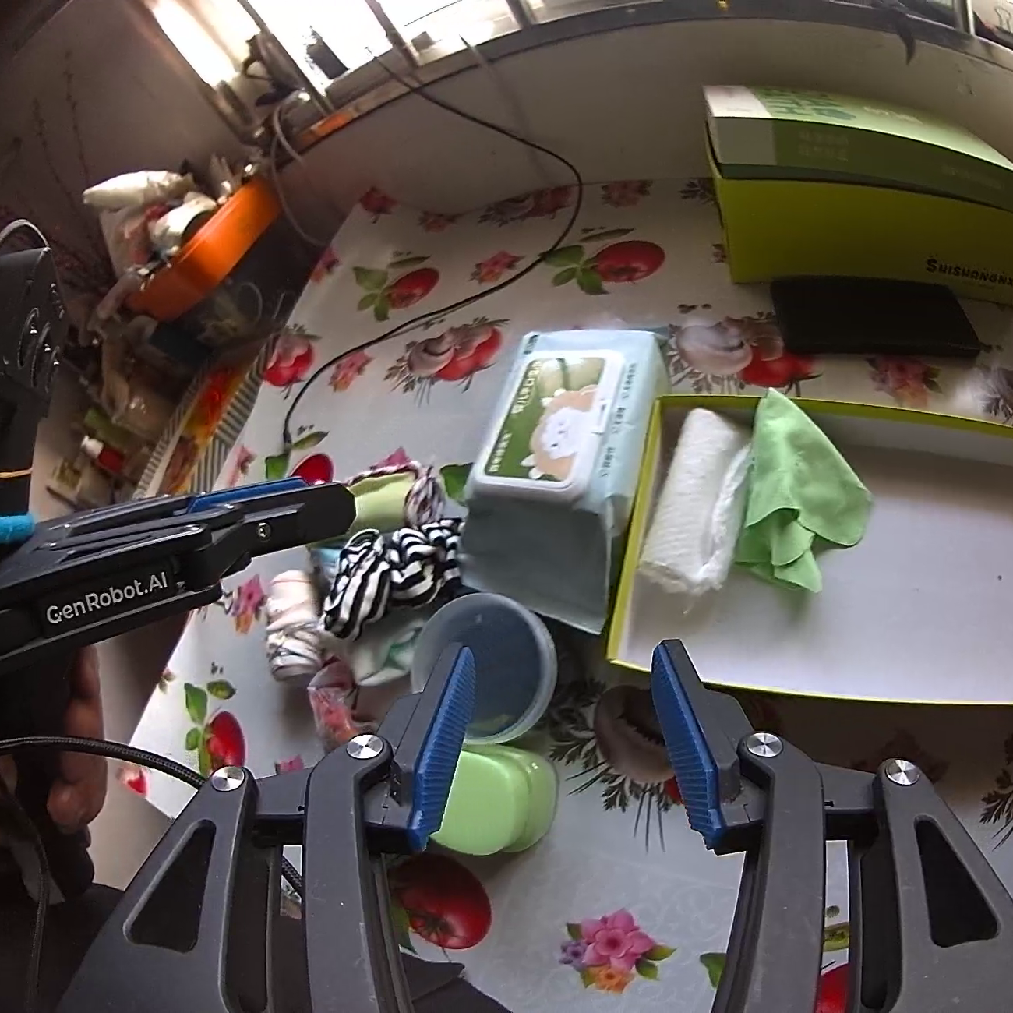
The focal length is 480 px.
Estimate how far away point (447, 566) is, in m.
0.258
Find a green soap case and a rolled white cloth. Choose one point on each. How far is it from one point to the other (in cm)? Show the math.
Green soap case: at (495, 803), depth ≈ 17.9 cm
Rolled white cloth: at (688, 507), depth ≈ 23.7 cm
Offset across the image ≈ 15.8 cm
Depth offset = 23.7 − 17.9 = 5.8 cm
Total distance = √(offset across the image² + depth offset²) = √(15.8² + 5.8²) = 16.8 cm
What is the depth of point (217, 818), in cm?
5.1
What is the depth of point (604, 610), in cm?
23.1
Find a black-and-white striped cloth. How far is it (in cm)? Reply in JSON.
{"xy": [397, 573], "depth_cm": 23.9}
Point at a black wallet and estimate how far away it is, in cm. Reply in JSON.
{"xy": [871, 316], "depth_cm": 26.8}
